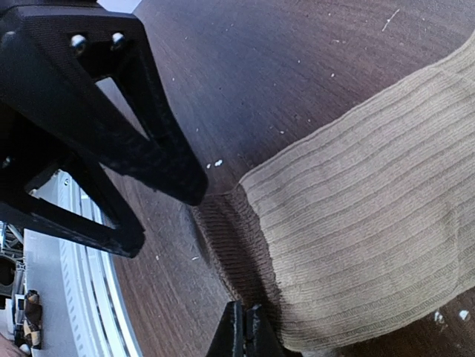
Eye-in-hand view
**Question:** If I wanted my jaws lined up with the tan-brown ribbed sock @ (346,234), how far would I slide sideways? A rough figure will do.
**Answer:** 4 cm right

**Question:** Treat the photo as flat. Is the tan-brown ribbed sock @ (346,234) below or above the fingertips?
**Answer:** above

